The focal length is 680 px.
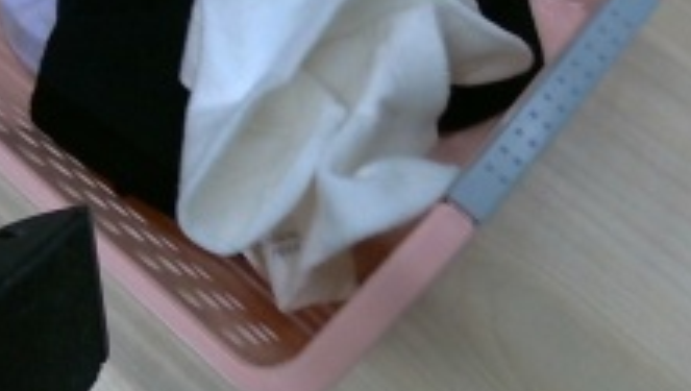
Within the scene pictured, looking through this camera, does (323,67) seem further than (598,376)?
No

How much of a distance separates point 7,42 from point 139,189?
3.52 inches

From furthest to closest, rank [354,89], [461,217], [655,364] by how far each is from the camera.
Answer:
[655,364] → [354,89] → [461,217]

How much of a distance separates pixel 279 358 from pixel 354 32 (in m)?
0.089

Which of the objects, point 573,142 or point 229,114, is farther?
point 573,142

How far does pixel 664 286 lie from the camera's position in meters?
0.237

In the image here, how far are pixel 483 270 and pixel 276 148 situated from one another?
10.2 centimetres

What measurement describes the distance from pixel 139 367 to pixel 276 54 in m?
0.127

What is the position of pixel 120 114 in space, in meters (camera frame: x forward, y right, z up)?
(0.230, -0.075, 0.027)

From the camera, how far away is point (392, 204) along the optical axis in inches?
6.60

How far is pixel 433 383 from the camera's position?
235mm

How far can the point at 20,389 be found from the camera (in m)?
0.073

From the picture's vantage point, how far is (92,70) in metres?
0.230

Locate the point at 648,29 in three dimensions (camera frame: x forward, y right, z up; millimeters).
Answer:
(258, 118, 64)

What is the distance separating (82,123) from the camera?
0.758ft

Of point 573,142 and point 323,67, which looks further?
point 573,142

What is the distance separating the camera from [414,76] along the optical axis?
0.191 m

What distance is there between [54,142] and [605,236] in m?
0.195

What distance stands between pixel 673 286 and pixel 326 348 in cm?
14.4

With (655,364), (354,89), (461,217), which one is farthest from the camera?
(655,364)

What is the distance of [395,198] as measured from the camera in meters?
0.168

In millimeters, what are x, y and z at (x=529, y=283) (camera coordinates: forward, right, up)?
(240, 66, -31)

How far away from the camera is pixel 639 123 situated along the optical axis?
250 mm
